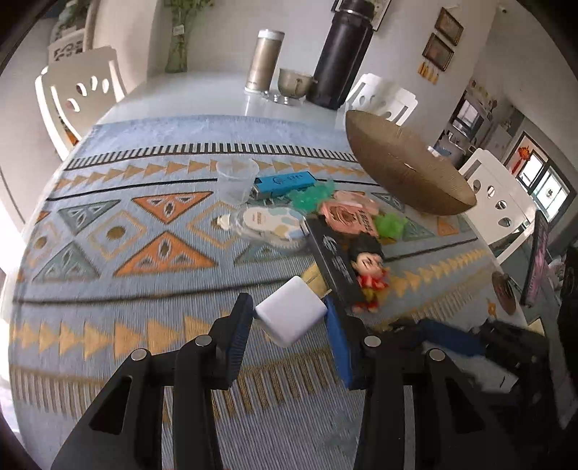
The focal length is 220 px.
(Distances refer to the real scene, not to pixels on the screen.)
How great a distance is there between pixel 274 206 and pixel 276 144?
0.470 ft

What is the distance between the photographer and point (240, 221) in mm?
179

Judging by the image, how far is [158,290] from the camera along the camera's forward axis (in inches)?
5.33

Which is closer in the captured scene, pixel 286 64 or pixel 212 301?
pixel 212 301

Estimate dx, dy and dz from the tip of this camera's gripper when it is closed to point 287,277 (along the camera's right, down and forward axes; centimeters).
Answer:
(0.1, -0.7, 4.2)

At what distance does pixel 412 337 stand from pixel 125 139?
0.410 meters

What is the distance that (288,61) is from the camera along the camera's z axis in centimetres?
74.1

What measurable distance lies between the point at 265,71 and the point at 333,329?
2.041 ft

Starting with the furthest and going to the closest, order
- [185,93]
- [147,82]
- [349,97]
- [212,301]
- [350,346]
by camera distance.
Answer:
1. [349,97]
2. [147,82]
3. [185,93]
4. [212,301]
5. [350,346]

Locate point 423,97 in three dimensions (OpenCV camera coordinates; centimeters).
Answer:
(89.2, -93.8, 101.0)

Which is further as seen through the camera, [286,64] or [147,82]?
[286,64]

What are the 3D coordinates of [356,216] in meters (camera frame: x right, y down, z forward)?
(0.070, -0.025, 0.215)

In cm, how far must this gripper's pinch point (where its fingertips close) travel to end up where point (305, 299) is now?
2.6

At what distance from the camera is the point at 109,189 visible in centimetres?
17.6

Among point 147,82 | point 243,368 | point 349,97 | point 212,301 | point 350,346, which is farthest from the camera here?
point 349,97

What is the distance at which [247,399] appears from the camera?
108 millimetres

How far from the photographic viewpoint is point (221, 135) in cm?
29.4

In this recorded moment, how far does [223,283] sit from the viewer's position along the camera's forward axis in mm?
155

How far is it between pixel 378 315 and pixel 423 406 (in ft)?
0.419

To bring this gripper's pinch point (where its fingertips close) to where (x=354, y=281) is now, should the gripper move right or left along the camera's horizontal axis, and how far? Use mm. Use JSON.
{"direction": "right", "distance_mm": 52}

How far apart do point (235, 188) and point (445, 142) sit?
175.39 inches

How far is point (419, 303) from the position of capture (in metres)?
0.189

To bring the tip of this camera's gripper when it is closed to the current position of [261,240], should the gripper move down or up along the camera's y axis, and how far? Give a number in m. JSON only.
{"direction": "up", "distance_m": 0.035}

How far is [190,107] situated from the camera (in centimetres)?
34.8

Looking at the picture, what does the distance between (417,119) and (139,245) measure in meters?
1.659

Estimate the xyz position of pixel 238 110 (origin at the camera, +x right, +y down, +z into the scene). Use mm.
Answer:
(-95, -262, 381)

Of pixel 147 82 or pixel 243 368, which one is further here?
pixel 147 82
